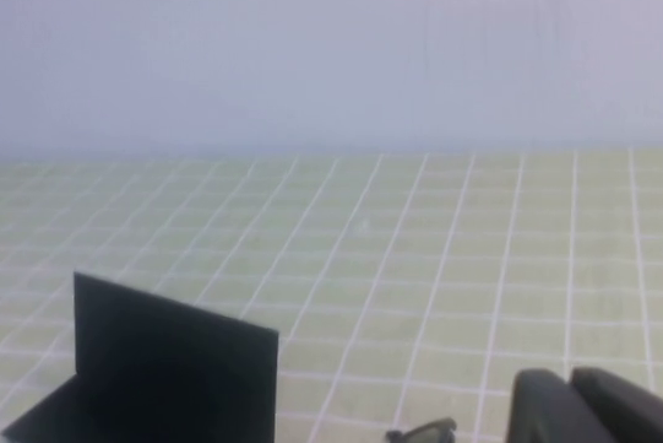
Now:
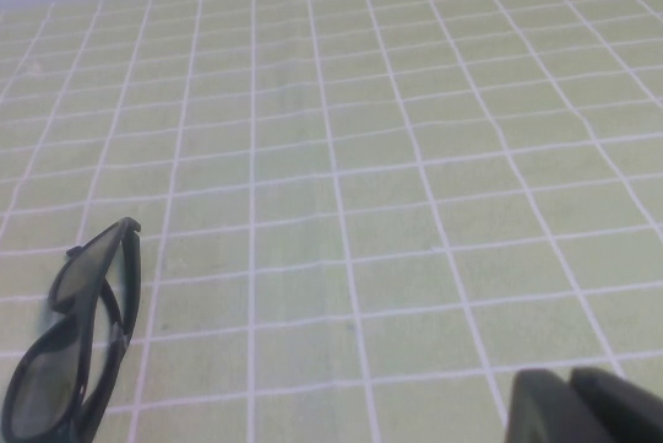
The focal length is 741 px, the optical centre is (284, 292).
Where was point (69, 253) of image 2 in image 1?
[389, 435]
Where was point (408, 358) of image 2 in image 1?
out of view
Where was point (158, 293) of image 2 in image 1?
out of view
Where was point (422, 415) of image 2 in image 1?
out of view
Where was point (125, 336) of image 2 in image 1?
out of view
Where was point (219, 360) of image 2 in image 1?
out of view
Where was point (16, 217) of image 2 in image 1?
[343, 383]
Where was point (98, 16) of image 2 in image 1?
[421, 176]
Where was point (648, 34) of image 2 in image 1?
out of view
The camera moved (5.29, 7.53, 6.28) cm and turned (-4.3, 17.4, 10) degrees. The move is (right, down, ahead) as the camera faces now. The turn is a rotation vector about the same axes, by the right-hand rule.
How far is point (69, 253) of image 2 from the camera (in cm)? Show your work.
Same point in image 1: (389, 435)
Lens distortion: small
Corrected for the turn = (389, 435) rotated by (4.3, -17.4, -10) degrees = (182, 377)
Disparity in y = 377 - 253 = 124 px
Pixels from centre = 377 - 292 = 85 px
Depth = (focal length * move down - pixels from centre * move ahead) / disparity = (741 * 7.53 - 85 * 6.28) / 124 = (5579.73 - 533.8) / 124 = 5045.93 / 124 = 40.7 cm
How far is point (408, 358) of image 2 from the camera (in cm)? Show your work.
Same point in image 1: out of view, so can't triangulate
Depth ~ 32.6 cm
